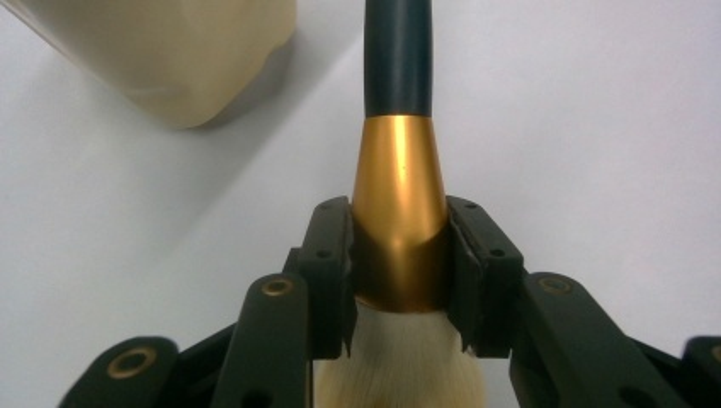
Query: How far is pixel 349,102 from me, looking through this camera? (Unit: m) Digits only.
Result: 0.170
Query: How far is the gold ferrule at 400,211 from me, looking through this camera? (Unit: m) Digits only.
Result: 0.076
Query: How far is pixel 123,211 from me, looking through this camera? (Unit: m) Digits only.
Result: 0.149
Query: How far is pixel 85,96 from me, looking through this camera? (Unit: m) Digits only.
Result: 0.155
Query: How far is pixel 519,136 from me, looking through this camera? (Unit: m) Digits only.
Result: 0.179
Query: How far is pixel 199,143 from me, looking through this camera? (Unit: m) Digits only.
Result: 0.158
